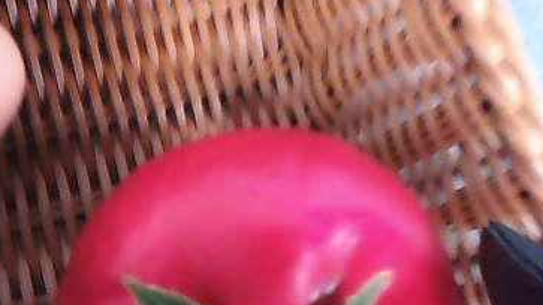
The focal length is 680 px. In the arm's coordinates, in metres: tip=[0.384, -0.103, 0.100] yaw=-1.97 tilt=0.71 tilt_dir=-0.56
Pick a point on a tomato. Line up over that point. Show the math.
Tomato: pixel (262, 283)
Where the gripper would land: (241, 244)
Offset right in the image ≈ 0.002 m
Offset up in the image ≈ -0.008 m
Image right, in the arm's axes = (cos(yaw), sin(yaw)) = (cos(-1.97), sin(-1.97)) = (-0.389, -0.921)
Image up, in the arm's axes = (-sin(yaw), cos(yaw)) = (0.921, -0.389)
Move = offset right × image right + offset up × image up = 0.002 × (-0.389, -0.921) + (-0.008) × (0.921, -0.389) = (-0.008, 0.001) m
New position = tip + move = (0.384, -0.103) + (-0.008, 0.001) = (0.376, -0.102) m
Distance to move = √((-0.008)² + 0.001²) = 0.008 m
Lined up before moving (within 0.02 m)? 0.008 < 0.02, so yes
